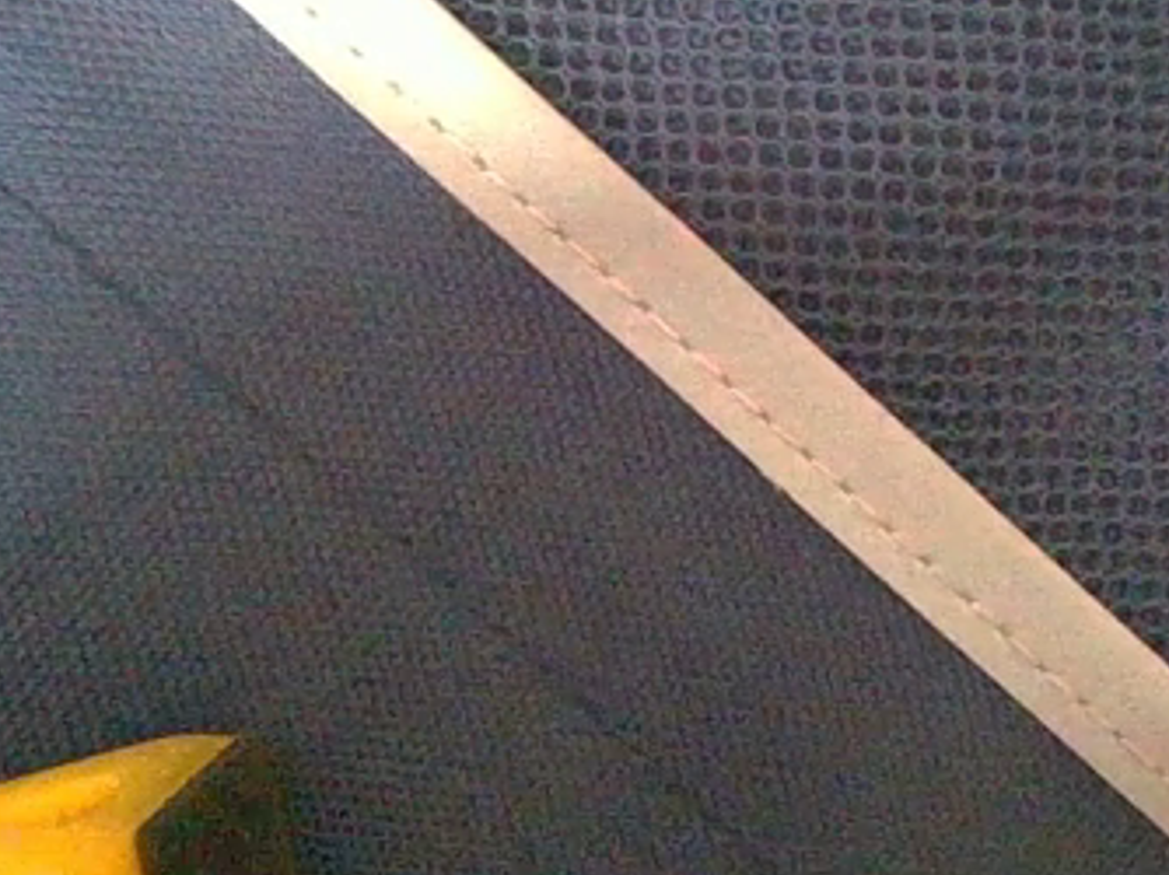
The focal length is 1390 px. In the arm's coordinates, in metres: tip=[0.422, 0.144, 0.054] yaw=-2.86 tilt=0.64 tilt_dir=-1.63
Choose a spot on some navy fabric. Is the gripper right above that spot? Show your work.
Navy fabric: pixel (71, 397)
Going straight down, the gripper lands at: (708, 765)
Gap right in the image ≈ -0.046 m
Gap up in the image ≈ 0.028 m
Image right, in the arm's axes = (cos(yaw), sin(yaw)) = (cos(-2.86), sin(-2.86)) = (-0.961, -0.278)
Image up, in the arm's axes = (-sin(yaw), cos(yaw)) = (0.278, -0.961)
Move = gap right · image right + gap up · image up = -0.046 · (-0.961, -0.278) + 0.028 · (0.278, -0.961) = (0.052, -0.014) m
Goal = tip + move = (0.422, 0.144) + (0.052, -0.014) = (0.474, 0.130) m
Length of the move = √(0.052² + (-0.014)²) = 0.054 m
Lined up (within 0.02 m)? 0.054 ≥ 0.02, so no
